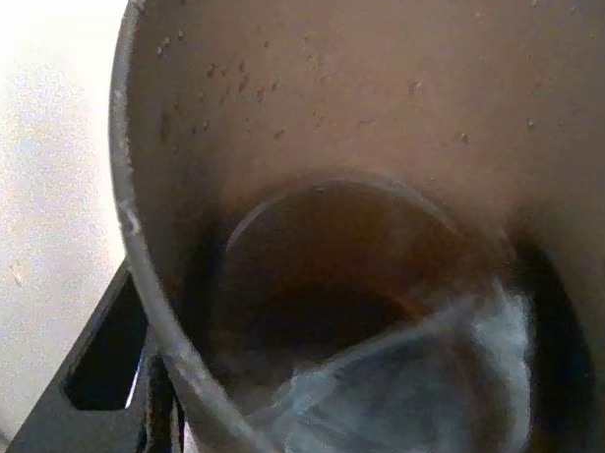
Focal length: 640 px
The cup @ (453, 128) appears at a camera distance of 0.10 meters.
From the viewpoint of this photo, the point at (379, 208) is 0.11 meters away.
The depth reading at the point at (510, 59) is 0.09 meters.
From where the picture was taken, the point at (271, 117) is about 0.10 meters away.
